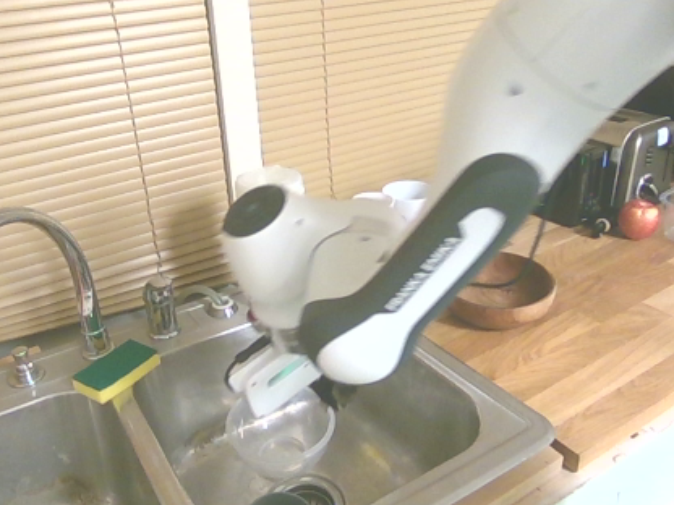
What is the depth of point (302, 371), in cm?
72.0
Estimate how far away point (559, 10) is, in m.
0.390
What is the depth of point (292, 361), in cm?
70.7
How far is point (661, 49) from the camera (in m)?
0.385
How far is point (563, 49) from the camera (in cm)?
39.4
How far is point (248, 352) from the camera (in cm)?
67.9
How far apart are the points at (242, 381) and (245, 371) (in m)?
0.011
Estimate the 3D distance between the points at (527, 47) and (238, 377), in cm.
43.8
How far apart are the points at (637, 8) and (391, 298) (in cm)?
24.8
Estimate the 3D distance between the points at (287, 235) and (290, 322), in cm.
10.8
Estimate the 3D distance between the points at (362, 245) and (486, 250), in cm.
13.4
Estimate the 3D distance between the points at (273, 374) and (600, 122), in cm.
42.1
